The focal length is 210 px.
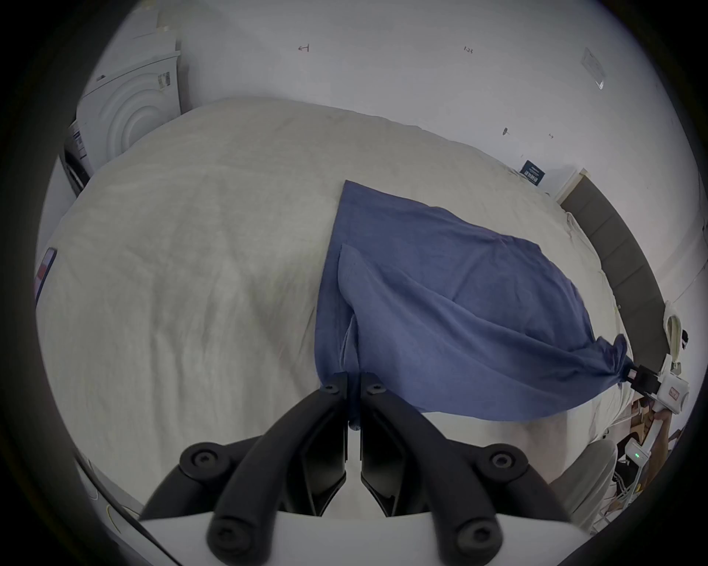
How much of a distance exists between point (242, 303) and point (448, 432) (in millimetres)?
247

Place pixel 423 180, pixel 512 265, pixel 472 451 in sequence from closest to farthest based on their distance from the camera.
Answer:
pixel 472 451 < pixel 512 265 < pixel 423 180

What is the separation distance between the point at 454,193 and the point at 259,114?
615 mm

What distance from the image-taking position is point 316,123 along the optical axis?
1.535 ft

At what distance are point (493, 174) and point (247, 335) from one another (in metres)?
0.88

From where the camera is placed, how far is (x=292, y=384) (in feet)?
0.54

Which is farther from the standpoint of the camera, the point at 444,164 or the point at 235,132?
the point at 444,164

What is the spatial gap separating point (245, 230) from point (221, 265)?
55 mm

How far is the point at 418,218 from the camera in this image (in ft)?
0.96

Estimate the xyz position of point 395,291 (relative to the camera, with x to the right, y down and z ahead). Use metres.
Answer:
(0.042, 0.008, 0.215)

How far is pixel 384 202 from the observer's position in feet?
0.97

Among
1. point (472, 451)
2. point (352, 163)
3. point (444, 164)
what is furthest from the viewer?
point (444, 164)

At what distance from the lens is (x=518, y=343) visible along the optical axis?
8.32 inches

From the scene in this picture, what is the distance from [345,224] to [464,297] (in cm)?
17.8

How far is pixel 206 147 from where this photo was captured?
0.31 metres

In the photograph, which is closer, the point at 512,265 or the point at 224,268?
the point at 224,268

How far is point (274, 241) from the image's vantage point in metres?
0.23

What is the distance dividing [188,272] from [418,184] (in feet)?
1.35

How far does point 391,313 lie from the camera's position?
19.5 centimetres

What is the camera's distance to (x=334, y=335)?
172 mm

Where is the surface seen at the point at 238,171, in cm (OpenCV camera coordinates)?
(-19.4, -18.8, 28.1)

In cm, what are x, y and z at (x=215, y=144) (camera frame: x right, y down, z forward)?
(-30.2, -30.2, 32.0)

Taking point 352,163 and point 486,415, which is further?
point 352,163
